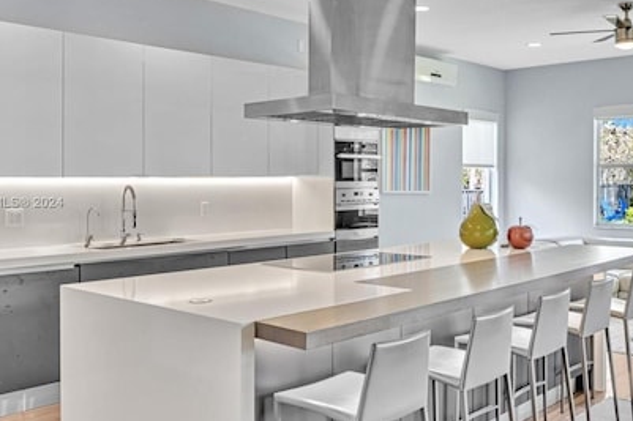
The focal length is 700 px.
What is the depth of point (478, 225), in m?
4.254
